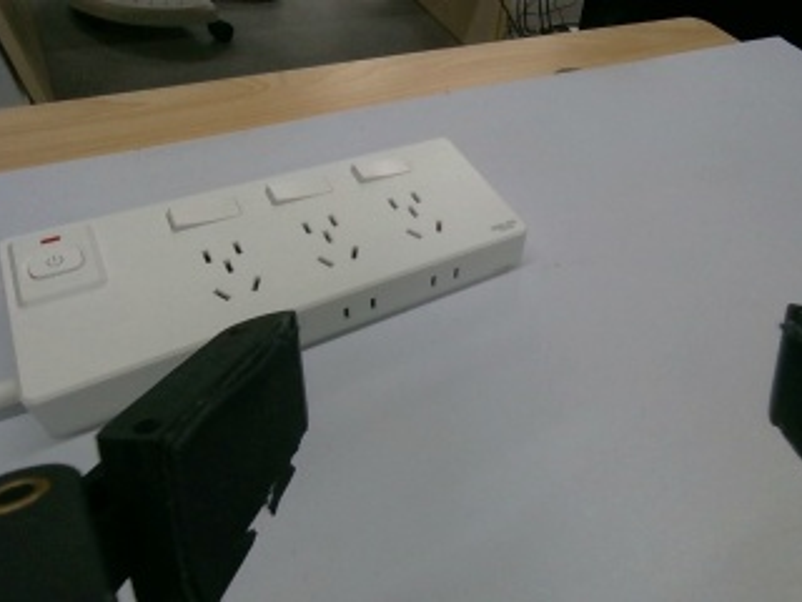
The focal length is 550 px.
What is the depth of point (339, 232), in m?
0.25
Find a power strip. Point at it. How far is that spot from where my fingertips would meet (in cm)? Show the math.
Where the fingertips would meet: pixel (528, 337), depth ≈ 11.4 cm
Power strip: pixel (261, 264), depth ≈ 23.3 cm
Forward = object depth − fingertip depth = 23.3 − 11.4 = 11.9 cm
Right of the fingertips ≈ -10.4 cm
Down from the fingertips ≈ -2.3 cm
Straight-line distance = √(forward² + right² + down²) = √(11.9² + (-10.4)² + (-2.3)²) = 16.0 cm
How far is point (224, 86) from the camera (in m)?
0.40
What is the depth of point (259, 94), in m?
0.40
